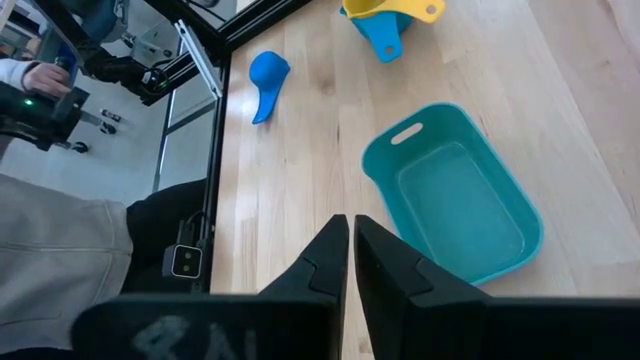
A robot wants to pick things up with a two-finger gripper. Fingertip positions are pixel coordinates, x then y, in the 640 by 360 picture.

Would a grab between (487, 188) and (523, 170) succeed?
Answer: Yes

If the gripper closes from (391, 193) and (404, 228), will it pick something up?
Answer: No

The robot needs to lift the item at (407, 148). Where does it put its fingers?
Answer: [[481, 179], [515, 159]]

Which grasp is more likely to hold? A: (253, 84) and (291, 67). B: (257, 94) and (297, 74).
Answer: A

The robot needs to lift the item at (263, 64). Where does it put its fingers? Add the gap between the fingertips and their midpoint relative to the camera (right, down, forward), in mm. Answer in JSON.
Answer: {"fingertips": [[256, 94], [287, 54]], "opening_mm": 85, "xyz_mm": [-80, -174, 537]}

